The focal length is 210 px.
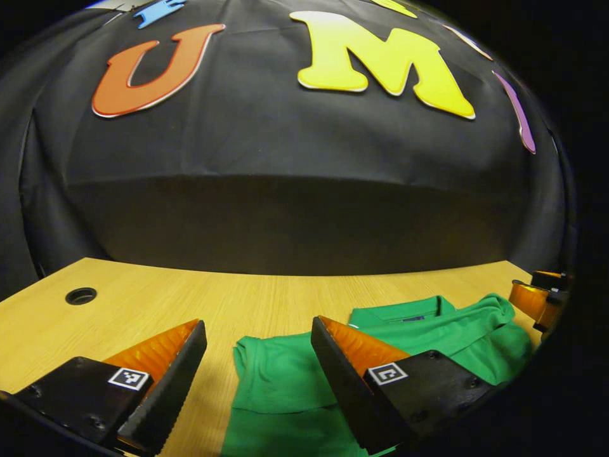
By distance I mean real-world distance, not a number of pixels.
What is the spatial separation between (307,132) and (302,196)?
0.295 feet

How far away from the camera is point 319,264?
0.925 ft

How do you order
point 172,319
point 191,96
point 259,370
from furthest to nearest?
1. point 191,96
2. point 172,319
3. point 259,370

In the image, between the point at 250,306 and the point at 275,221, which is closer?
the point at 250,306

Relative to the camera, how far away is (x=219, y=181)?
0.755 feet

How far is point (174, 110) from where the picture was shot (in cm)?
19.6

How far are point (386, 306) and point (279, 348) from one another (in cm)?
14.0

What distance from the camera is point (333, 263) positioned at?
28.2 centimetres

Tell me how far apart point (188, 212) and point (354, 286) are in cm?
25.6

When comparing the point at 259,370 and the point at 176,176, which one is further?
the point at 176,176

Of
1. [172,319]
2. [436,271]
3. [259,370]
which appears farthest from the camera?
[436,271]

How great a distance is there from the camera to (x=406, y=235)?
0.268 m

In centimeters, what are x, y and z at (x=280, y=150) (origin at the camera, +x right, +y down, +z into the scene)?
(-2.6, -10.5, 22.3)

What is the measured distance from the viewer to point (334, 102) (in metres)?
0.209

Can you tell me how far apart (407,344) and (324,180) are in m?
0.226

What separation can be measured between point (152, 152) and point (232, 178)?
0.439 feet

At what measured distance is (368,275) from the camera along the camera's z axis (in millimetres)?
294

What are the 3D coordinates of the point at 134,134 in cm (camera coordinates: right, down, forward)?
(-24.6, -16.4, 19.2)

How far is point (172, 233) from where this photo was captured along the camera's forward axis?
0.250 meters

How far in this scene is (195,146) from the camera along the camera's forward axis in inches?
8.42

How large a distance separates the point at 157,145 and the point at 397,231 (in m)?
0.363

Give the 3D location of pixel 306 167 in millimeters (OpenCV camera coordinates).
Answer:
(3, -81, 230)

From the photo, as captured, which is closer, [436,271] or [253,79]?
[253,79]
